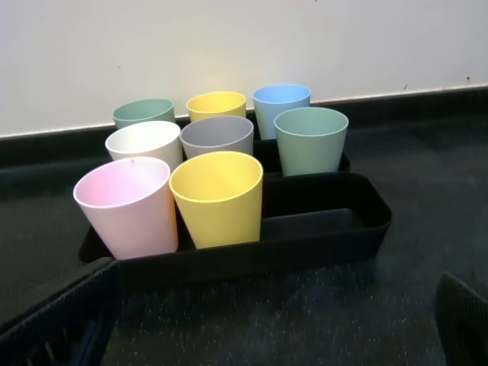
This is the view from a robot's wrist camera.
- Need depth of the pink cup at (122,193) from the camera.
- 29.7 centimeters
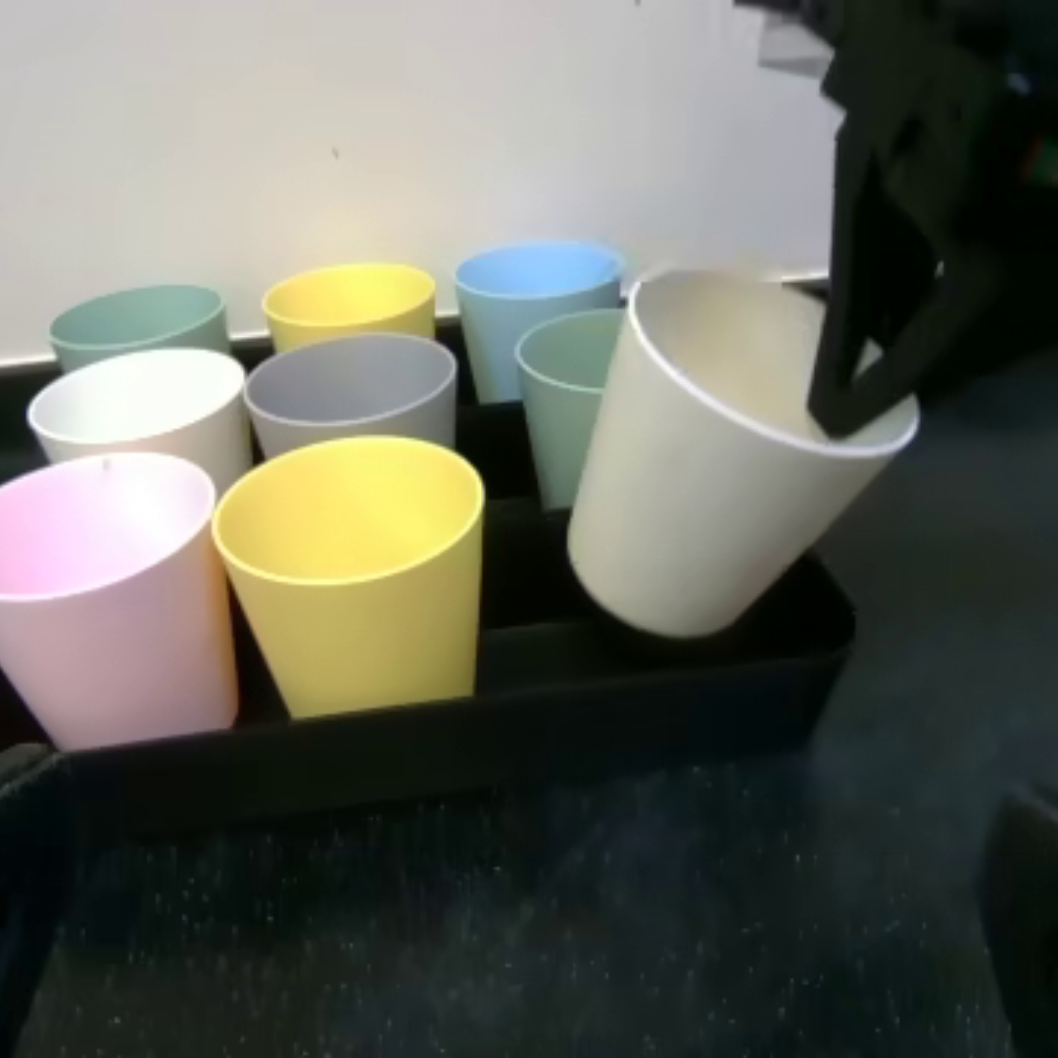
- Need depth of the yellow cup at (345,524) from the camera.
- 30.2 centimeters
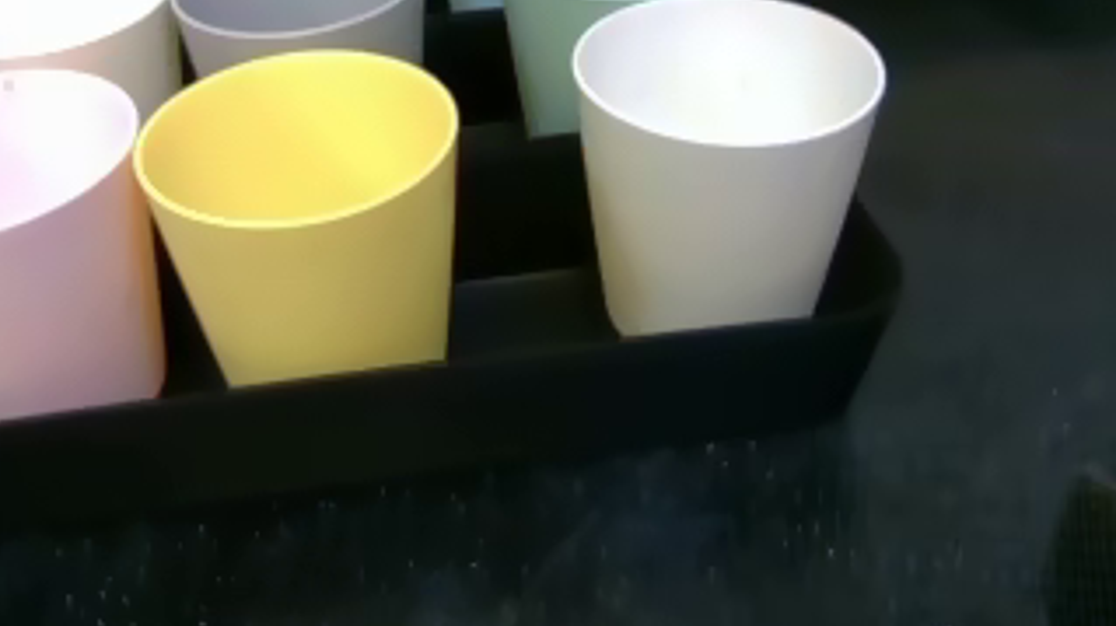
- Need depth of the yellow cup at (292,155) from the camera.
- 30.3 centimeters
